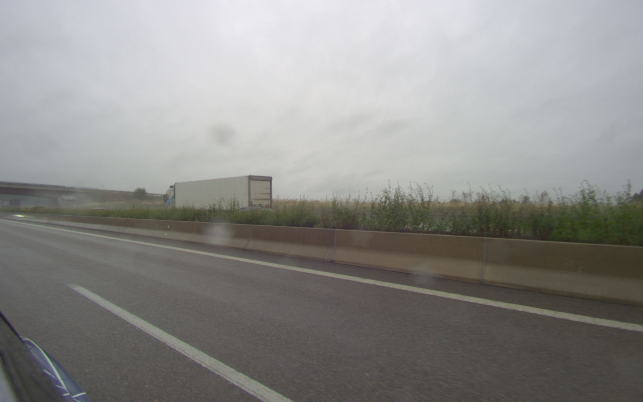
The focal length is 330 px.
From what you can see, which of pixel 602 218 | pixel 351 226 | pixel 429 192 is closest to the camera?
pixel 602 218

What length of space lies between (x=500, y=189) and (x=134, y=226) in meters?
16.4

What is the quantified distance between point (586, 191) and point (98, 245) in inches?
597

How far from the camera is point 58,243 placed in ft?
45.5

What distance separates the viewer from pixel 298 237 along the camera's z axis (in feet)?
30.8

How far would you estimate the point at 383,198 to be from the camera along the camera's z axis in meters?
9.13

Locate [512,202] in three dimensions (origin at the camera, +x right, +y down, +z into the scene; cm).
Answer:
(391, 6, 668)

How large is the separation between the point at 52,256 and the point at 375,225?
32.4 ft

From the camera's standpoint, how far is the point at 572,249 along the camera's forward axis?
5.28 metres

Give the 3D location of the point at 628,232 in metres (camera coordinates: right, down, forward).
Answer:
(5.17, 0.52, 5.53)

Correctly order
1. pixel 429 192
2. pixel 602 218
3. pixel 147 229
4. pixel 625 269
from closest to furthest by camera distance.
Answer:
pixel 625 269 → pixel 602 218 → pixel 429 192 → pixel 147 229

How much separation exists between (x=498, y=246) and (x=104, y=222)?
69.7 ft

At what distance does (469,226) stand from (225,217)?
360 inches

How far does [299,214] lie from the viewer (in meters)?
10.3

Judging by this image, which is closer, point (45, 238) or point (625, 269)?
point (625, 269)

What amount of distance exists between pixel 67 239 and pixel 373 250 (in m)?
15.2

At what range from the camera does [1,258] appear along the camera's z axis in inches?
395

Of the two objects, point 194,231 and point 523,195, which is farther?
point 194,231

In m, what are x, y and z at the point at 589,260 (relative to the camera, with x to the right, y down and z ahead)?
(4.21, 0.90, 5.15)

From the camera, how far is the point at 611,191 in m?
5.81

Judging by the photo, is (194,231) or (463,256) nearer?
(463,256)

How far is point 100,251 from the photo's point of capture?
36.1 ft

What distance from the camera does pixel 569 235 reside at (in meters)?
6.17
